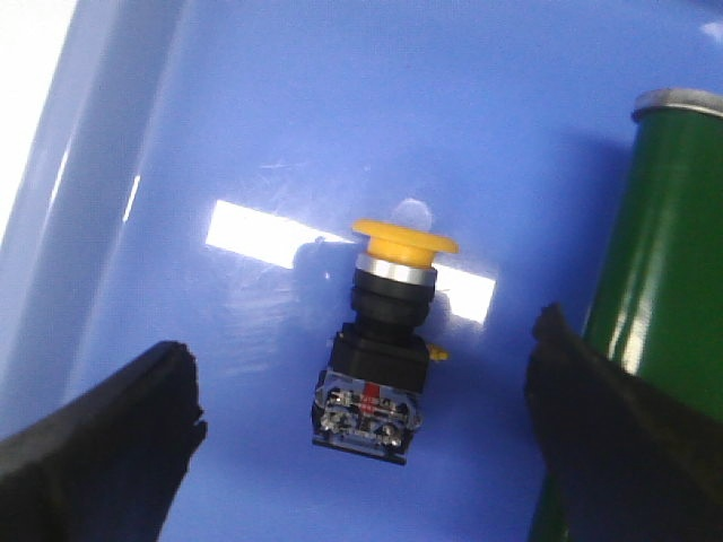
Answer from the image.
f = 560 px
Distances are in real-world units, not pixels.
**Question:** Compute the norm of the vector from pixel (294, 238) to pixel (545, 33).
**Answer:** Around 12.4 cm.

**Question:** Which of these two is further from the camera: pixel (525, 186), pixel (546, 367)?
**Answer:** Pixel (525, 186).

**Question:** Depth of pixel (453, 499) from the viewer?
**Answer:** Around 21.0 cm.

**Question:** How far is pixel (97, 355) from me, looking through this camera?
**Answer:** Around 20.9 cm.

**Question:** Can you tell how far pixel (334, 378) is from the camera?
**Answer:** Around 18.8 cm.

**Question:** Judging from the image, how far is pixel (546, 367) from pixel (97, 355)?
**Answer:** Around 16.9 cm.

